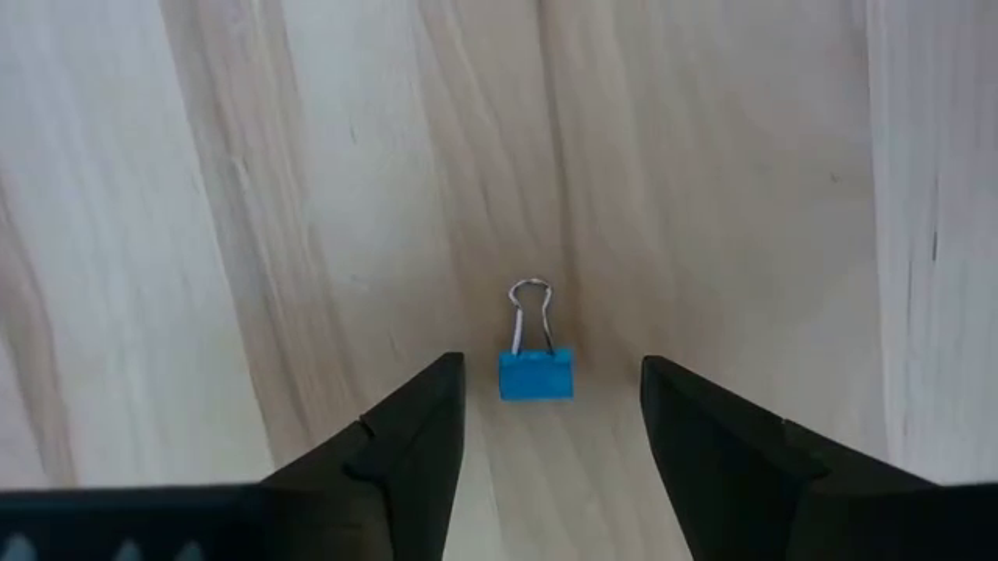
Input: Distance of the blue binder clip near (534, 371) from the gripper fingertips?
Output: 1.3 centimeters
